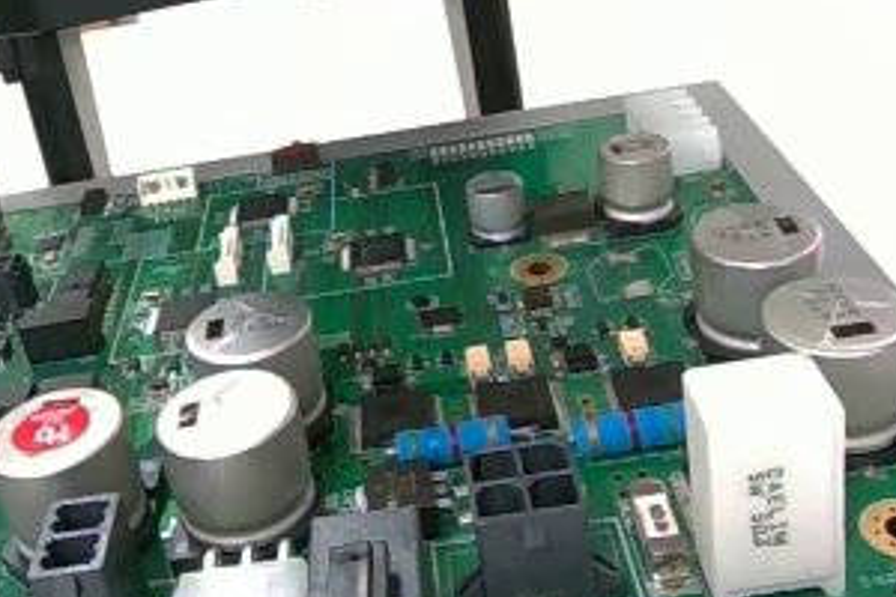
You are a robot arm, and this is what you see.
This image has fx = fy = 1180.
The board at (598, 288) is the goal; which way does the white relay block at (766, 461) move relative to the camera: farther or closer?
farther

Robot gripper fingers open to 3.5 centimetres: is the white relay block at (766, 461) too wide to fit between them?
no

